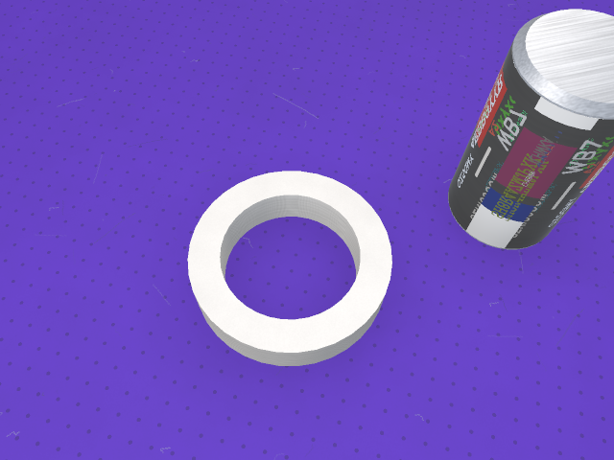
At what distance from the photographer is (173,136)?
356 millimetres

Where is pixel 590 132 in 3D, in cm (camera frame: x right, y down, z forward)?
(11.9, -4.1, 22.2)

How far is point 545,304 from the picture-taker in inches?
11.79

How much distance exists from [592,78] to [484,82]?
174 mm

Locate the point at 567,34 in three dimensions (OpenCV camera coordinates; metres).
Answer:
(0.115, -0.086, 0.233)

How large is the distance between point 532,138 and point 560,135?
12 mm

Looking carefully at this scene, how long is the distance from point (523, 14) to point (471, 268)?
0.241 meters

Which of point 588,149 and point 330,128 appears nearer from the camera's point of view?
point 588,149

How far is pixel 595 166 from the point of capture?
245 mm

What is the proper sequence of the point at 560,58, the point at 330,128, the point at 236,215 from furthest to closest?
1. the point at 330,128
2. the point at 236,215
3. the point at 560,58

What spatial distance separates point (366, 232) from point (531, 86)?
0.112 m

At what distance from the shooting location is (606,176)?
345 mm

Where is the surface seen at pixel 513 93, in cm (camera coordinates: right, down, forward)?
(9.1, -6.0, 23.3)

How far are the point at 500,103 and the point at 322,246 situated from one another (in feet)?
0.416

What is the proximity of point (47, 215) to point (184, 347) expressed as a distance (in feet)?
0.408

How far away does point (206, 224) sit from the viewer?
29.4 cm

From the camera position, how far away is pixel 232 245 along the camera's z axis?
12.27 inches

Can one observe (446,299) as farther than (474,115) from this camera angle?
No

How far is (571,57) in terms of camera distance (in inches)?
8.87

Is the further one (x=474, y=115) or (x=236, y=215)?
(x=474, y=115)

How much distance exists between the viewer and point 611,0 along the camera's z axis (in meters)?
0.437

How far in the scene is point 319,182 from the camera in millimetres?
309

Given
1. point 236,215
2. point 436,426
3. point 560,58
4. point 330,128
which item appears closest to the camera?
point 560,58
